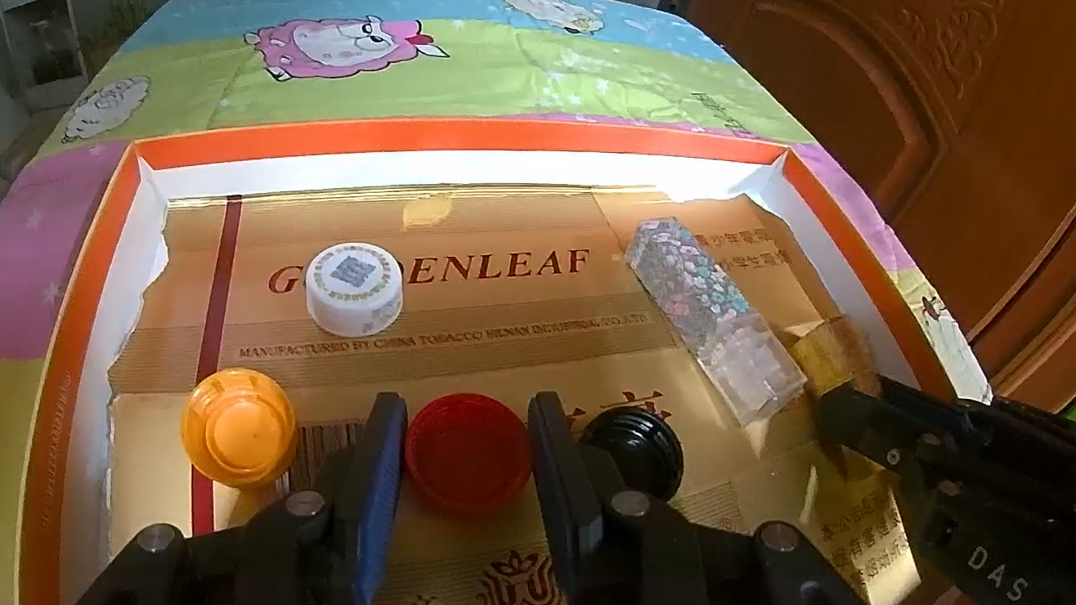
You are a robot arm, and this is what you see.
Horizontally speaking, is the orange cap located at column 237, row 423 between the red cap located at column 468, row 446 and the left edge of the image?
yes
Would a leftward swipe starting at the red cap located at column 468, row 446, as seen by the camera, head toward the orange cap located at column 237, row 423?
yes
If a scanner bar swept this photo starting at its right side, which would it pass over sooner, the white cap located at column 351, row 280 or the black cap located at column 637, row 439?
the black cap
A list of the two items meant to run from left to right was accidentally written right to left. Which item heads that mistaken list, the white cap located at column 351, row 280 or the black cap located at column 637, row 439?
the black cap
